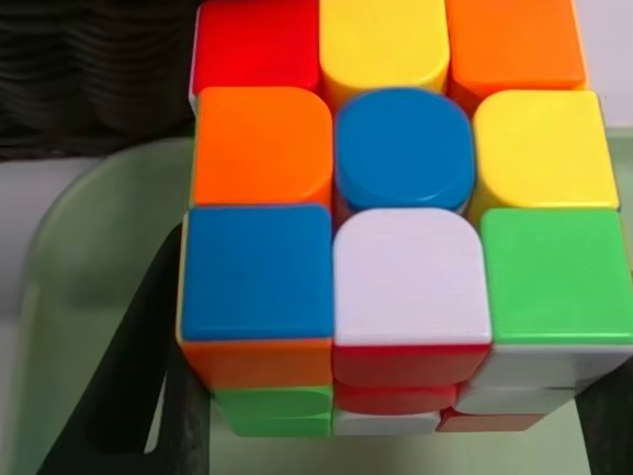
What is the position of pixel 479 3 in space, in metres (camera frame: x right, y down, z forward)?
(0.026, -0.037, 0.113)

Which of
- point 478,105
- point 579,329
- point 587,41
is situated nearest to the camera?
point 579,329

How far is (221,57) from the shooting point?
0.109m

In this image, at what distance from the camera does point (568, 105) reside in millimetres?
104

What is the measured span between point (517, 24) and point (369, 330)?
55 mm

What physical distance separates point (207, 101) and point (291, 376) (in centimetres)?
4.2

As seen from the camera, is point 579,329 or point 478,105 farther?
point 478,105

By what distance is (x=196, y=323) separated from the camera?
0.090m

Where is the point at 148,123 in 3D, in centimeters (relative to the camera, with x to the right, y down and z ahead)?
(-4.1, -2.8, 17.6)

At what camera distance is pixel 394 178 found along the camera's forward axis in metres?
0.099

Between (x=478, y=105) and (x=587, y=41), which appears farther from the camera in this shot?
(x=587, y=41)

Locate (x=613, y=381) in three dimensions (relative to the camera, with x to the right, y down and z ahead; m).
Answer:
(0.042, 0.020, 0.098)

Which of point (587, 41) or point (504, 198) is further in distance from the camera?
point (587, 41)

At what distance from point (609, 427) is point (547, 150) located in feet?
0.133

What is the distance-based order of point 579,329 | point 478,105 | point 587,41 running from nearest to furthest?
1. point 579,329
2. point 478,105
3. point 587,41

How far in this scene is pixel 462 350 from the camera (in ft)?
0.301

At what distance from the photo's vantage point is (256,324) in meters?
0.090

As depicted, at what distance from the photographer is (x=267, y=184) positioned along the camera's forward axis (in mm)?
99

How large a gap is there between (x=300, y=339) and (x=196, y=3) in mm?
61

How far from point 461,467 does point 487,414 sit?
41mm

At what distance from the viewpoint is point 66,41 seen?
0.134 meters

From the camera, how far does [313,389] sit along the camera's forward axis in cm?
10.8
